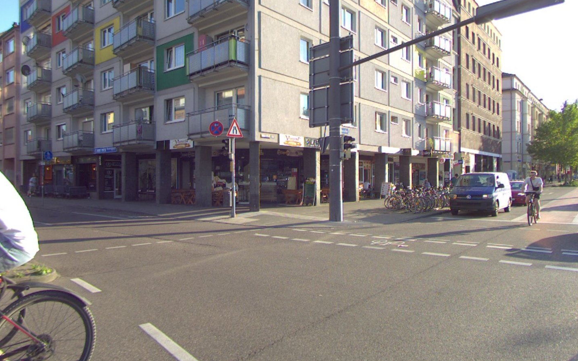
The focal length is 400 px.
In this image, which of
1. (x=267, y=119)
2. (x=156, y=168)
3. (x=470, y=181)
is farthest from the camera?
(x=156, y=168)

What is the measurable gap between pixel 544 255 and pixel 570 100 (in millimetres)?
69300

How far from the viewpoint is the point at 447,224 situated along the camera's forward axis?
567 inches

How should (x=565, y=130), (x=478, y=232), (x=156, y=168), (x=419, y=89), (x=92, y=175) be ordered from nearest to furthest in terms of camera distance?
(x=478, y=232), (x=156, y=168), (x=92, y=175), (x=419, y=89), (x=565, y=130)

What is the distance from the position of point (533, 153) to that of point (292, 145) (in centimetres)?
5893

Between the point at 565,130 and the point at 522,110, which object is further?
the point at 522,110

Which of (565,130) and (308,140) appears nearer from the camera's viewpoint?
(308,140)

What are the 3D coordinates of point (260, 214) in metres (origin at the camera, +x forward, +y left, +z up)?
(16.81, 1.20, -1.38)

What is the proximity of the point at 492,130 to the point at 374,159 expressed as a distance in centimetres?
2901

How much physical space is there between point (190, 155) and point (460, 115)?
98.1 ft

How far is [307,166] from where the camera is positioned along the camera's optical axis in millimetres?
22278

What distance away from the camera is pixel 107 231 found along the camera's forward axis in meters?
11.9

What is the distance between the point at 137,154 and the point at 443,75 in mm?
25837

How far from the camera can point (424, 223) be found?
1488 centimetres

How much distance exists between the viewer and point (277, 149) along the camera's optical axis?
908 inches

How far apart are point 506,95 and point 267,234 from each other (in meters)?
70.5

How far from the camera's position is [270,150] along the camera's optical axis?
906 inches

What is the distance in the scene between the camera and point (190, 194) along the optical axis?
24.2 m

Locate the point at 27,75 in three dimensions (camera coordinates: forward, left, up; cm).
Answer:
(3259, 2262, 874)

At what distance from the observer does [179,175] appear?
84.0 ft

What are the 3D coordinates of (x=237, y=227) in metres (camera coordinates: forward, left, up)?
(13.28, 1.73, -1.50)

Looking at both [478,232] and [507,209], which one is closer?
[478,232]

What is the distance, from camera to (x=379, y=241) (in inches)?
404
